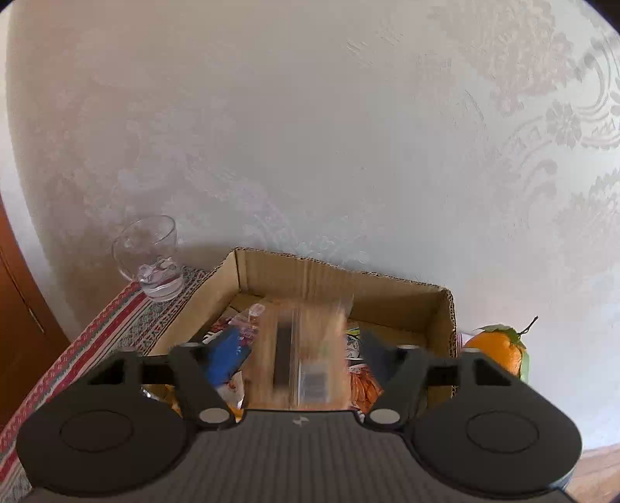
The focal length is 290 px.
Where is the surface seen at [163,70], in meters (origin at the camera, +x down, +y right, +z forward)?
(-0.225, -0.159, 0.244)

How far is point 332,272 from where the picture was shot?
306 mm

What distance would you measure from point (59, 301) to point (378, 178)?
0.989 meters

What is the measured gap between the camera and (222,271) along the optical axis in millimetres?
306

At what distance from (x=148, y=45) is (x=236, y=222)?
0.841 feet

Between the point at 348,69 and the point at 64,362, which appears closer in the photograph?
the point at 348,69

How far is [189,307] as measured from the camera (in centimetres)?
25.7

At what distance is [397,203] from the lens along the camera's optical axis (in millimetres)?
266

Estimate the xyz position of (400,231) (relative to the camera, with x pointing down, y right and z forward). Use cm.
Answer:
(-3.5, 10.1, 28.2)

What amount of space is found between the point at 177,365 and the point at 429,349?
0.277 meters

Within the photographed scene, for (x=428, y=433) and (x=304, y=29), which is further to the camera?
(x=304, y=29)

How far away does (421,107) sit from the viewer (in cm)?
20.8

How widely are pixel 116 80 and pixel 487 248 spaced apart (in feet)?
1.632

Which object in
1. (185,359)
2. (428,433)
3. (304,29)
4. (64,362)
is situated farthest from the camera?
(64,362)

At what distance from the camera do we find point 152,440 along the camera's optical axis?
0.044 m

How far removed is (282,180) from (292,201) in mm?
25

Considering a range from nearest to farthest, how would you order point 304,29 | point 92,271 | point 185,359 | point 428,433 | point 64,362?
point 428,433, point 185,359, point 304,29, point 64,362, point 92,271

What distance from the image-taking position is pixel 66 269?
577 mm

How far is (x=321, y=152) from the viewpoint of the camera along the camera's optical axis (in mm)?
261

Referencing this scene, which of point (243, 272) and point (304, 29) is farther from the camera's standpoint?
point (243, 272)

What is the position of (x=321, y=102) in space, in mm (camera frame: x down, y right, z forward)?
(-150, 18, 233)

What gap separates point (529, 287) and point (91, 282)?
2.714 feet

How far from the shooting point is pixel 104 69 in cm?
25.3
